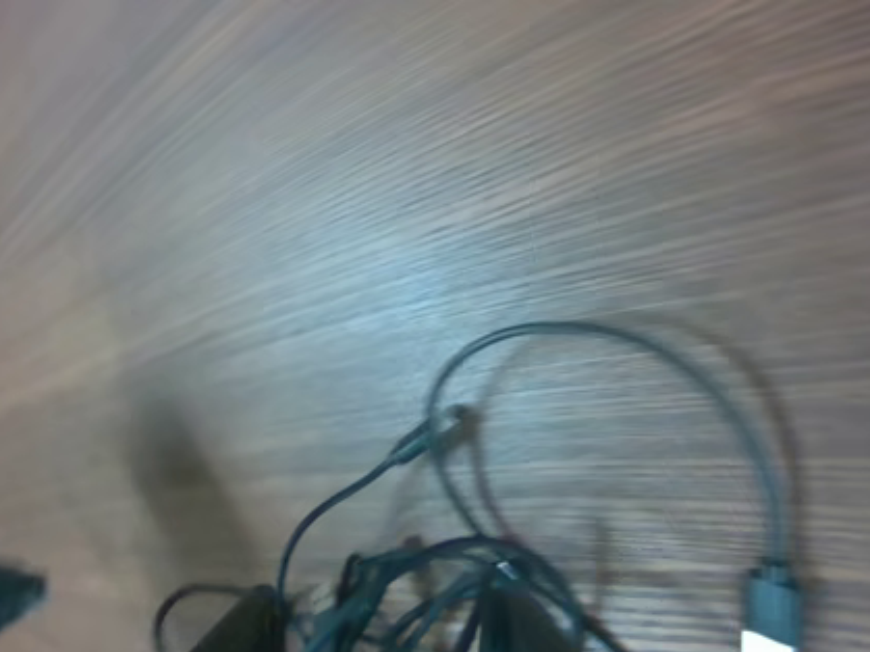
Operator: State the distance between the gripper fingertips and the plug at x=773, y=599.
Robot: 14.2 cm
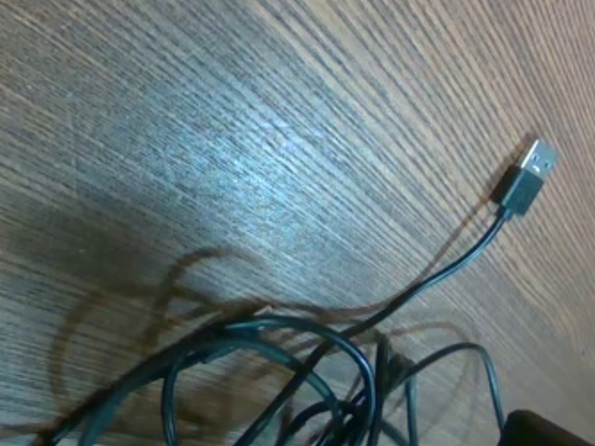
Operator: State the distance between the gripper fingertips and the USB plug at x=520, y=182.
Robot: 18.7 cm
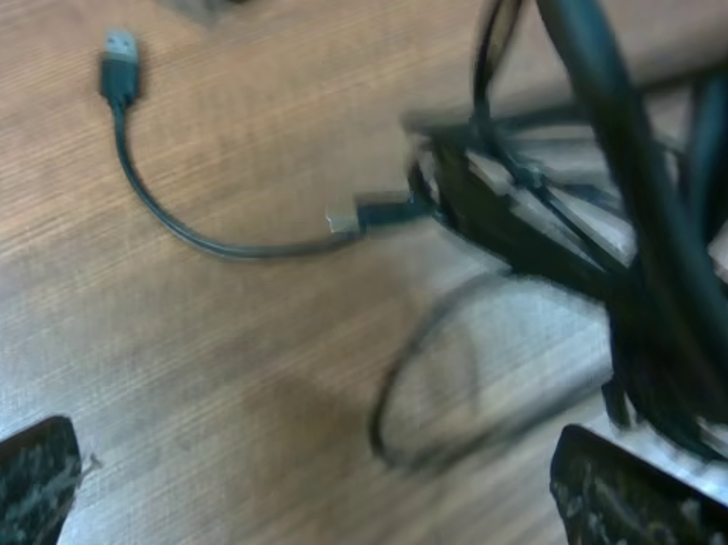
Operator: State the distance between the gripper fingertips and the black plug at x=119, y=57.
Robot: 18.5 cm
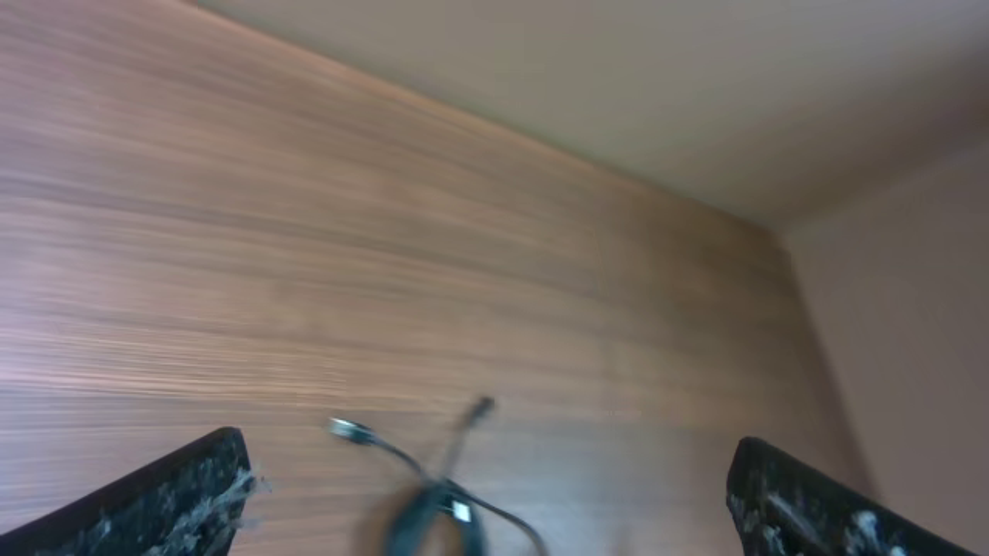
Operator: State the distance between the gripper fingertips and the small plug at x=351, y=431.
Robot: 33.8 cm
